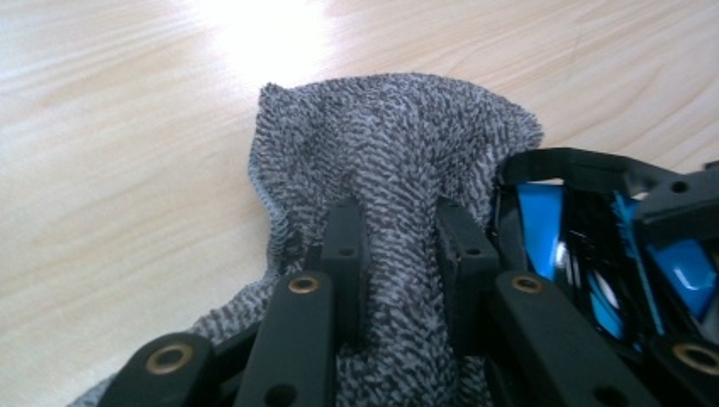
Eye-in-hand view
In this image, the depth of the grey cloth at (399, 144) is roughly 0.088 meters.
Between pixel (280, 26) and pixel (326, 290), the lens is nearest to pixel (326, 290).
Of pixel (150, 192) and pixel (653, 51), the more distant from the viewpoint is pixel (653, 51).
From the viewpoint of this photo, pixel (294, 105) is 0.095 meters away.
Between pixel (385, 331) and pixel (418, 56), the one more in the foreground is pixel (385, 331).
